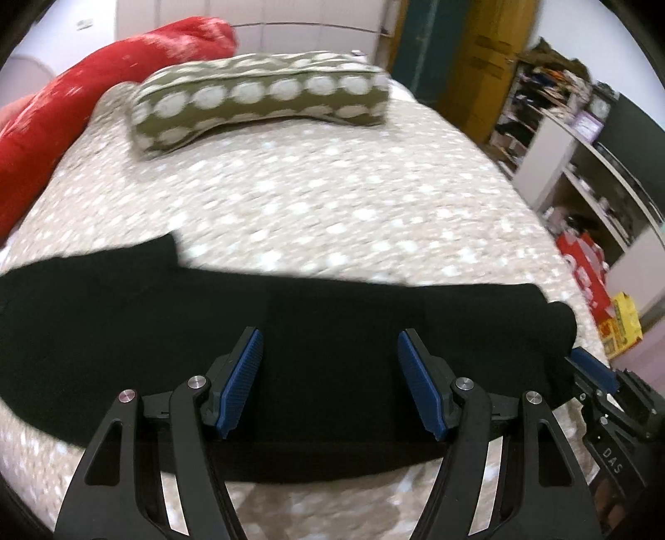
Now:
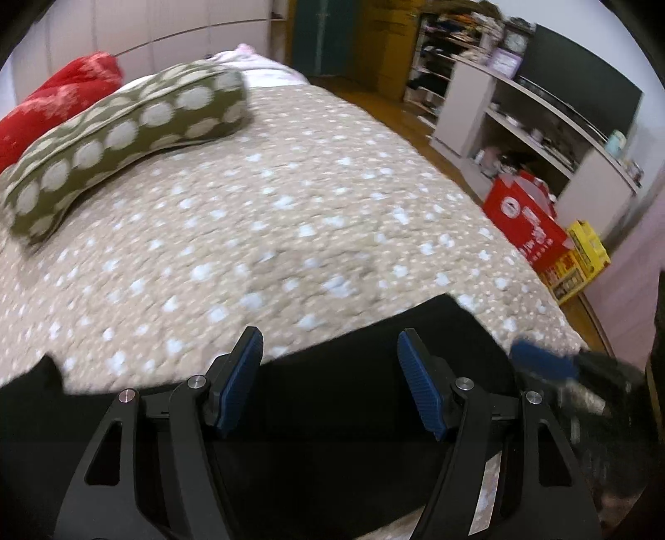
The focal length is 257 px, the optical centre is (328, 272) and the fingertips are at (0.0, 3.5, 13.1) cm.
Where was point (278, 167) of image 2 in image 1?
[418, 163]
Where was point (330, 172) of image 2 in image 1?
[456, 179]
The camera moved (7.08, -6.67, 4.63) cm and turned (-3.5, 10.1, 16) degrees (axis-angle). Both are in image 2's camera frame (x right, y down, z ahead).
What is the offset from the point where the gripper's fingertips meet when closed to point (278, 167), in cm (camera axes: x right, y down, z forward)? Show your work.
Match in image 1: (418, 163)
Lens distortion: too large to triangulate
Depth ≈ 25.1 cm
Right of the camera ≈ -5.3 cm
Down from the camera ≈ -11.1 cm
Offset = (right, down, depth) - fingertips = (-5.3, -11.1, 25.1) - (0.0, 3.5, 13.1) = (-5.3, -14.6, 12.0) cm
Between the fingers? no
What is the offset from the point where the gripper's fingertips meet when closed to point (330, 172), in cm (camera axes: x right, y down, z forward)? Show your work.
Match in image 1: (456, 179)
Lens distortion: too large to triangulate
Depth ≈ 24.6 cm
Right of the camera ≈ 0.1 cm
Down from the camera ≈ -10.1 cm
Offset = (right, down, depth) - fingertips = (0.1, -10.1, 24.6) - (0.0, 3.5, 13.1) = (0.1, -13.6, 11.5) cm
Between the fingers? no
